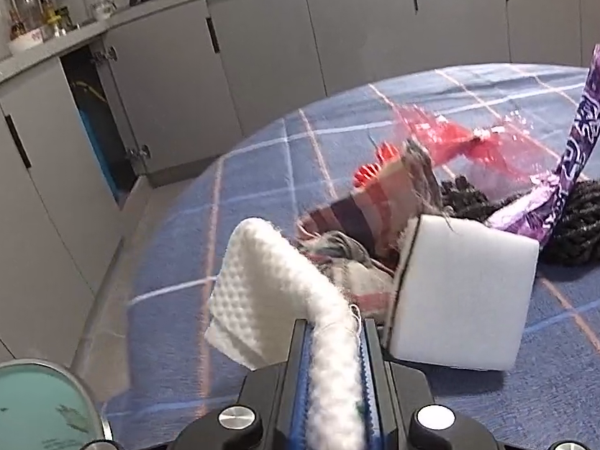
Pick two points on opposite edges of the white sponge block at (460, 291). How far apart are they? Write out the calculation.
Actual span ≈ 5.8 cm
Opposite edges: (446, 367), (475, 221)
Span in pixels = sqrt((475 - 446)^2 + (367 - 221)^2) = 149 px
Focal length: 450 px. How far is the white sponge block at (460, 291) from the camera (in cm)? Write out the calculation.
Distance = focal length * actual span / span in pixels = 450 * 5.8 / 149 = 17.5 cm
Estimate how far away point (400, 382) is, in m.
0.091
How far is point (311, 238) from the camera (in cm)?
21.7
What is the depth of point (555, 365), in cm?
17.2
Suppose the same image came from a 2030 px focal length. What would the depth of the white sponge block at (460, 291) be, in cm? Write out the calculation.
Distance = focal length * actual span / span in pixels = 2030 * 5.8 / 149 = 79.0 cm
